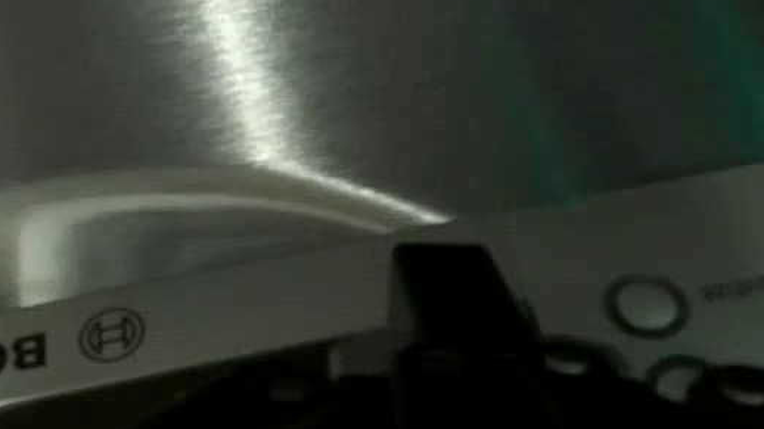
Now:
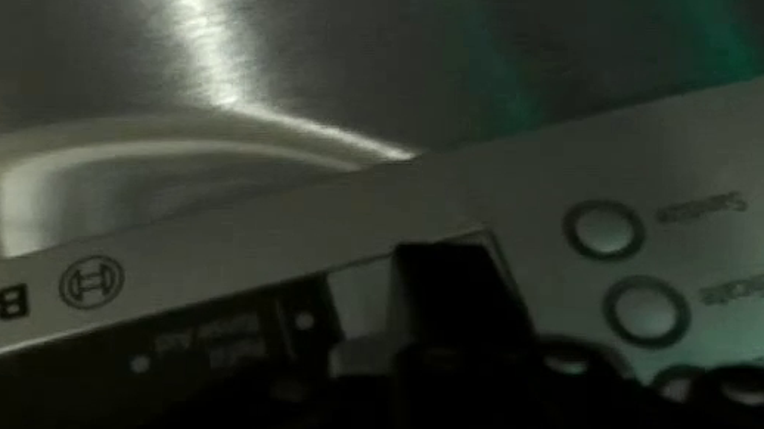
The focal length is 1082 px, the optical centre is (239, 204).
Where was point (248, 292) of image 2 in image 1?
[272, 352]
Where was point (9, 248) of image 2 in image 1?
[26, 298]
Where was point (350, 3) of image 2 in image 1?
[390, 65]
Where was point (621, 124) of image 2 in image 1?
[667, 196]
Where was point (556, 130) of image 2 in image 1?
[599, 199]
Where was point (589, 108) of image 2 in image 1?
[633, 180]
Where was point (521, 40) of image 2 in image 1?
[564, 108]
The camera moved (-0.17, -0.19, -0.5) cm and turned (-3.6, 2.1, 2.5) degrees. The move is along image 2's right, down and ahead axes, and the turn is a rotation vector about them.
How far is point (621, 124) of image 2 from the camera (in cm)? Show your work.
Same point in image 1: (667, 196)
Lens distortion: small
Without the rotation = (667, 196) rotated by (3.6, -2.1, -2.5) degrees = (621, 111)
Shift in y = 111 - 124 = -13 px
Pixels from centre = 111 - 204 = -93 px
Depth = (focal length · move down - pixels from centre · move ahead) / shift = (1082 · (-0.19) - (-93) · (-0.5)) / (-13) = (-205.58 - 46.5) / (-13) = -252.08 / (-13) = 19.4 cm
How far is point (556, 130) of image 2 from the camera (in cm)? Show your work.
Same point in image 1: (599, 199)
Lens distortion: small
Without the rotation = (599, 199) rotated by (3.6, -2.1, -2.5) degrees = (554, 117)
Shift in y = 117 - 130 = -13 px
Pixels from centre = 117 - 204 = -87 px
Depth = (focal length · move down - pixels from centre · move ahead) / shift = (1082 · (-0.19) - (-87) · (-0.5)) / (-13) = (-205.58 - 43.5) / (-13) = -249.08 / (-13) = 19.2 cm
